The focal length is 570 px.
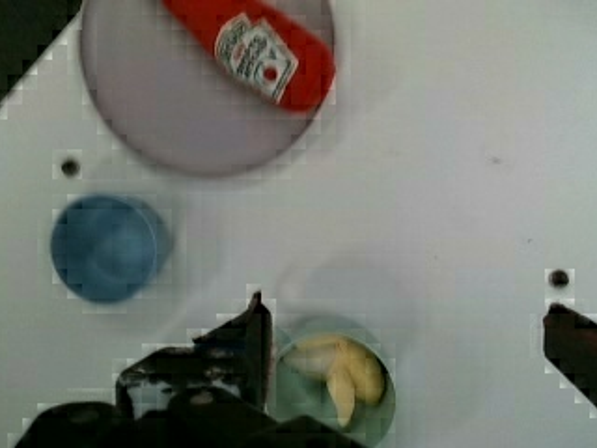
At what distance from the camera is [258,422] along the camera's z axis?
9.4 centimetres

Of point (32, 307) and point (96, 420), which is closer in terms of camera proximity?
point (96, 420)

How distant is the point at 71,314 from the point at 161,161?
0.548 feet

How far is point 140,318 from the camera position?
0.548m

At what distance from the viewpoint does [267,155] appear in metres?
0.550

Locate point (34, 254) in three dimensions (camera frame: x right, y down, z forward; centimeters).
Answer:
(-24.6, 2.9, 53.5)

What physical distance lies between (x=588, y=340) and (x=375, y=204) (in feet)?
1.387

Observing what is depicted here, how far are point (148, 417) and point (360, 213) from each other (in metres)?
0.471

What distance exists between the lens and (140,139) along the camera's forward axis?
53.7 cm

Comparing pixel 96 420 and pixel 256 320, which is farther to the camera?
pixel 256 320

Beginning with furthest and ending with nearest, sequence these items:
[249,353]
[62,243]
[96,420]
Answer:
[62,243] → [249,353] → [96,420]

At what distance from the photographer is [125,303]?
0.544 metres

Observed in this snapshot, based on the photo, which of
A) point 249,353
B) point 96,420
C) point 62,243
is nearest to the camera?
point 96,420

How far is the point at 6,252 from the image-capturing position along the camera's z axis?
1.743 feet

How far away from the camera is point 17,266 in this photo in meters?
0.533

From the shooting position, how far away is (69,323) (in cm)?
54.2

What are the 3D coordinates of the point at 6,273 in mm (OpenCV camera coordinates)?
(-270, 46, 532)

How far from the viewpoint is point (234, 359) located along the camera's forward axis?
0.397 ft

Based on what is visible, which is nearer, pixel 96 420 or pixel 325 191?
pixel 96 420

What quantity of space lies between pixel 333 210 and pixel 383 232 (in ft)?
0.180

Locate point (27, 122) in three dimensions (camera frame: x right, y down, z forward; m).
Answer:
(-0.253, -0.095, 0.534)

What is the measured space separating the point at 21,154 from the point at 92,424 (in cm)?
50.4

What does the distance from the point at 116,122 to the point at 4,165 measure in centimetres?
11.1
